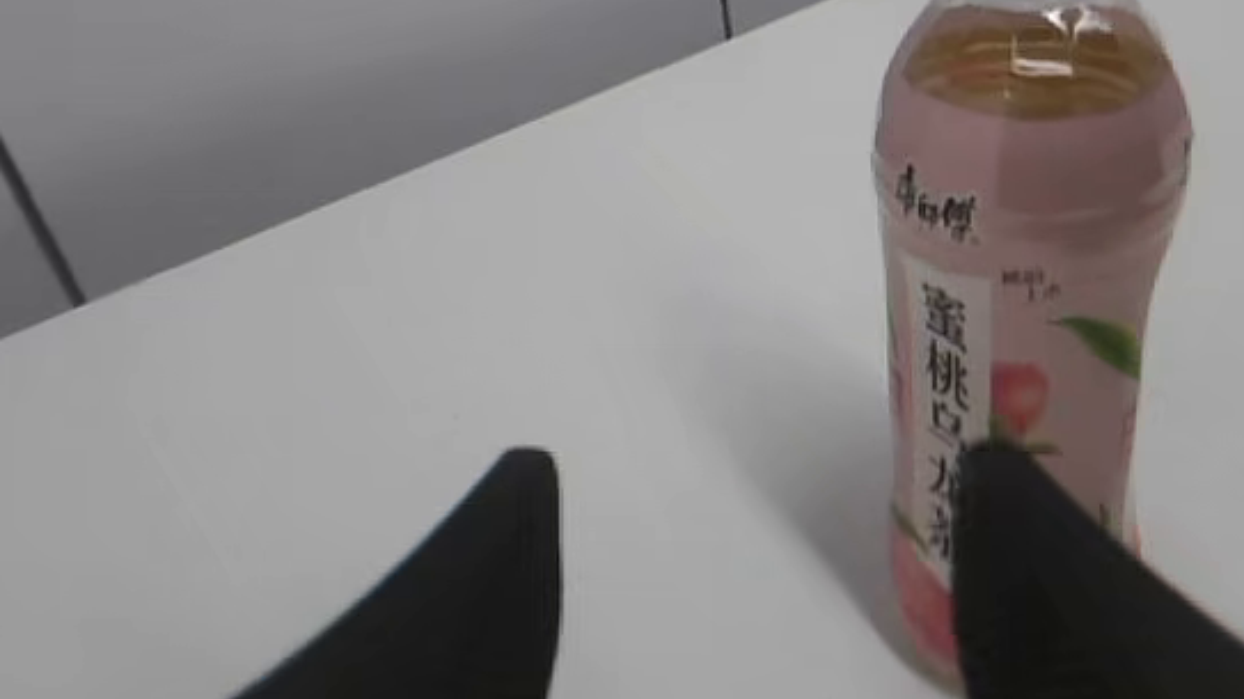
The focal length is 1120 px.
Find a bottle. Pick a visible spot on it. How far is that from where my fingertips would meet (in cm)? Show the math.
Where the fingertips would meet: pixel (758, 526), depth ≈ 12.0 cm
Bottle: pixel (1036, 127), depth ≈ 20.6 cm
Forward = object depth − fingertip depth = 20.6 − 12.0 = 8.6 cm
Right of the fingertips ≈ 5.3 cm
Down from the fingertips ≈ -4.8 cm
Total distance = √(forward² + right² + down²) = √(8.6² + 5.3² + (-4.8)²) = 11.2 cm
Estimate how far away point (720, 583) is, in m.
0.324
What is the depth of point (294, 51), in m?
0.581
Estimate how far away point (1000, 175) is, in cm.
21.0
